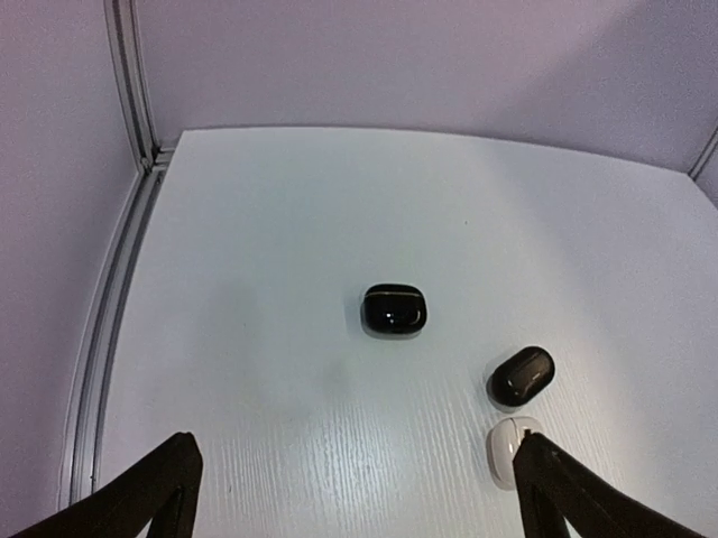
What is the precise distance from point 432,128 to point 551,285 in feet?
1.02

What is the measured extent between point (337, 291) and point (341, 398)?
0.10m

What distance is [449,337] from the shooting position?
324mm

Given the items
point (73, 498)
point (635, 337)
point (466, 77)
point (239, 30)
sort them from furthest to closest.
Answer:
point (466, 77)
point (239, 30)
point (635, 337)
point (73, 498)

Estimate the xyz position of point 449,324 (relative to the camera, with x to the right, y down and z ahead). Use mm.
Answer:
(84, 55, 333)

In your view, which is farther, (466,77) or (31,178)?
(466,77)

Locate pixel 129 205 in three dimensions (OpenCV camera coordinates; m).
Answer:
(-0.296, -0.075, 0.437)

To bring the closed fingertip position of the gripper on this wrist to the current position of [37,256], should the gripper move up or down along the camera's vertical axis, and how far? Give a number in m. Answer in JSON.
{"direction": "up", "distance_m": 0.059}

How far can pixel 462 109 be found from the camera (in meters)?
0.54

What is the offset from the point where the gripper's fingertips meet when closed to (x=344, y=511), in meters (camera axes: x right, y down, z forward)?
(-0.008, 0.116, 0.129)

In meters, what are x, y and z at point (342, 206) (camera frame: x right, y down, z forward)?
(-0.014, -0.062, 0.417)

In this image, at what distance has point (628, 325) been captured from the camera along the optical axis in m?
0.35

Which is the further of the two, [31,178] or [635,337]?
[635,337]

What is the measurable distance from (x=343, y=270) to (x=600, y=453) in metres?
0.29

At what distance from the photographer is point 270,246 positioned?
0.37m

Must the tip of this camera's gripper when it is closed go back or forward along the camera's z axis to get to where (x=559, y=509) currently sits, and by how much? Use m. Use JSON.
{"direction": "back", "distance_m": 0.022}

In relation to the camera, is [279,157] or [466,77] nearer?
[279,157]

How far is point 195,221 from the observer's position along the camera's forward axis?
38.0cm

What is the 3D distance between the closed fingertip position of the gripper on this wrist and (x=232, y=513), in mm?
186

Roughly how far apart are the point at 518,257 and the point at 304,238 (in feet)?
0.77

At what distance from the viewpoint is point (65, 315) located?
28.5 centimetres

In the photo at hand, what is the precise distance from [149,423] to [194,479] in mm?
194

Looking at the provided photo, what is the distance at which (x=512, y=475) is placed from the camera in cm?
24.3

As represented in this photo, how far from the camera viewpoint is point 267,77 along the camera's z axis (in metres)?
0.46

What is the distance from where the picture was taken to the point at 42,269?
0.25 meters

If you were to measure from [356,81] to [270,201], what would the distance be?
0.710 feet

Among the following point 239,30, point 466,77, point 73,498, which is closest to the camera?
point 73,498
